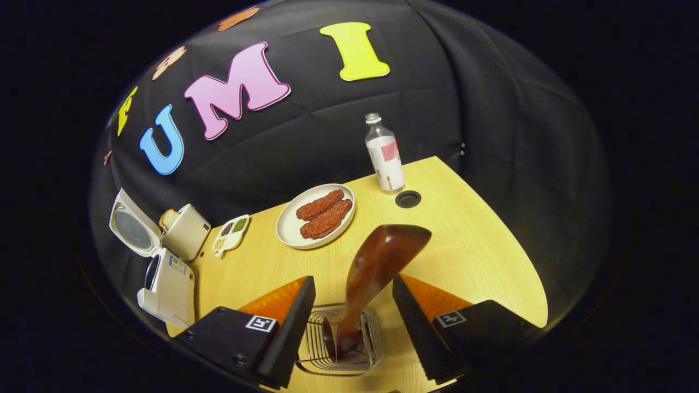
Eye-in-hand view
Estimate the depth separation of the surface at (271,82) relative to the wooden spoon at pixel (371,275). (in inches) Answer in JSON.
Answer: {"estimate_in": 11.6}
I need to know which is nearer the camera, the surface at (397,268) or the surface at (284,182). Answer in JSON.
Answer: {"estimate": "surface at (397,268)"}
Tell me the distance between the camera and the bottle at pixel (385,155). (in inches) Answer in JSON.
Answer: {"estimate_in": 12.8}
Tell me the distance from the viewpoint to the surface at (394,239). (in inches) Answer in JSON.
Answer: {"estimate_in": 2.7}
Along the viewing direction, how far away is the surface at (350,197) in inches? Answer in JSON.
Answer: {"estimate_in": 15.8}
Need depth of the surface at (207,189) from the camera. (in inches) Answer in JSON.
Answer: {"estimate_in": 21.7}
